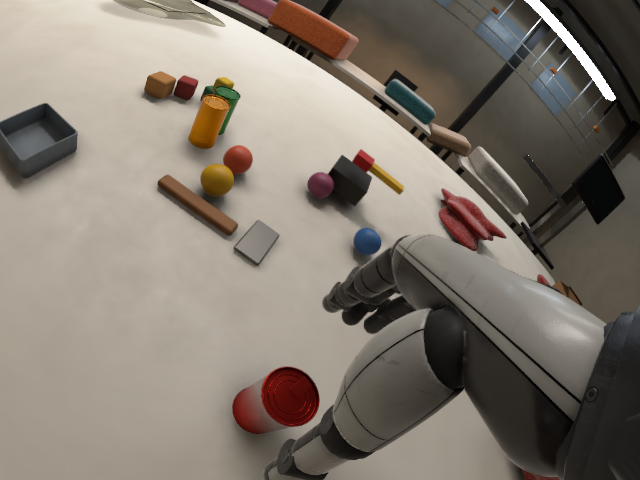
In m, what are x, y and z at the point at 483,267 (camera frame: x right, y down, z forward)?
(0.061, 0.010, 0.098)

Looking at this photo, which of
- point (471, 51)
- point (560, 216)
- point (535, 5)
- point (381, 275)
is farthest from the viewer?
point (560, 216)

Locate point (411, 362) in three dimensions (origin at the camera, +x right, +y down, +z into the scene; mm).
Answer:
(31, 42, 92)

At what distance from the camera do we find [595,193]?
1.880m

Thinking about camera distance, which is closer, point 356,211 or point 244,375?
point 244,375

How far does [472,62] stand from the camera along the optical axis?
14.942ft

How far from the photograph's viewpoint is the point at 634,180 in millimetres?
3226

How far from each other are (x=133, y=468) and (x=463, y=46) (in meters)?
6.586

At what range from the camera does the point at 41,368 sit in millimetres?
193

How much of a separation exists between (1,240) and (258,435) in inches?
16.73

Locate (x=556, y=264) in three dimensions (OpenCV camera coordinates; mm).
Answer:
(4693, 486, 4506)

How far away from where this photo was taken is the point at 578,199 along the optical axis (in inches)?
182.83

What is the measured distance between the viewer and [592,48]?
2952 mm

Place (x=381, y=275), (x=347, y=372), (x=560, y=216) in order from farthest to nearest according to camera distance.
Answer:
(x=560, y=216)
(x=381, y=275)
(x=347, y=372)

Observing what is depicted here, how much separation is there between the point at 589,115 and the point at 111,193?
7.718 m

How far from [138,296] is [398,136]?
5.033 ft

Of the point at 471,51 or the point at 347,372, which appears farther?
the point at 471,51

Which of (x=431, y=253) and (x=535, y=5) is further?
(x=535, y=5)

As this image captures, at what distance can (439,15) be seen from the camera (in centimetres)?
421.8

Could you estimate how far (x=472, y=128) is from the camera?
5315 mm

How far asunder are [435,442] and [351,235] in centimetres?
46.5

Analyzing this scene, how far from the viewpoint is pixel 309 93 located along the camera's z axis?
1.187 metres

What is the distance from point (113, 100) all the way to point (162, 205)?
0.346 meters
